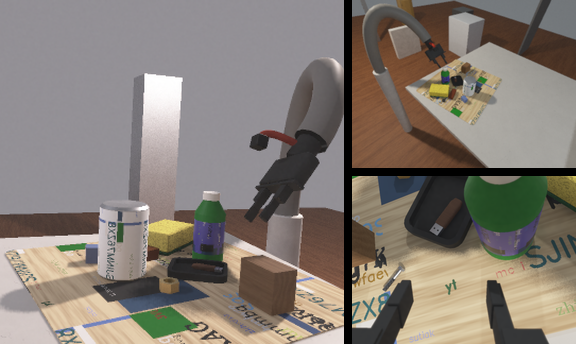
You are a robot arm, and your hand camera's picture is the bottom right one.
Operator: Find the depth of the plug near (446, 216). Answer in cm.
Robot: 22.1 cm
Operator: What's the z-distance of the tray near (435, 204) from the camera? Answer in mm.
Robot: 238 mm
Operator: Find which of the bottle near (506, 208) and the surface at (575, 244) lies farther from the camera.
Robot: the surface at (575, 244)
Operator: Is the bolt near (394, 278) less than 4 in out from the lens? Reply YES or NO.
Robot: NO
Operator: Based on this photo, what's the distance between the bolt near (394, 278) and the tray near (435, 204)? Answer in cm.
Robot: 10.1 cm
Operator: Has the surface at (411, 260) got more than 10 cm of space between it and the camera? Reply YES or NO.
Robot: YES
